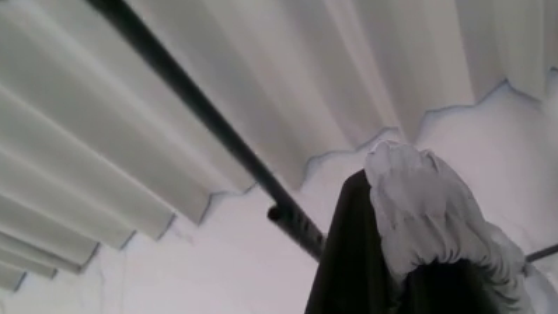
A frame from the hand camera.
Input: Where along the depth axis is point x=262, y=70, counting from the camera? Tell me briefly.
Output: Estimated at 1.30 m.
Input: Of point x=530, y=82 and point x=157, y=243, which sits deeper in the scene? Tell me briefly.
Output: Point x=157, y=243, I'd say.
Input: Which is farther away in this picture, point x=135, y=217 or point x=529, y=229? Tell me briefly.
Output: Point x=135, y=217.
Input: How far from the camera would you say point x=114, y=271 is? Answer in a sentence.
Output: It's 1.70 m away.
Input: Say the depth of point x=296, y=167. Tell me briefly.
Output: Approximately 1.53 m.
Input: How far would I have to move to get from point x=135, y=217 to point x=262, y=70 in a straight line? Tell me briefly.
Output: About 0.70 m, straight-line.
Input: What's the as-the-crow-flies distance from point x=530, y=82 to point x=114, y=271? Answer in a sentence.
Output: I'd say 1.54 m.
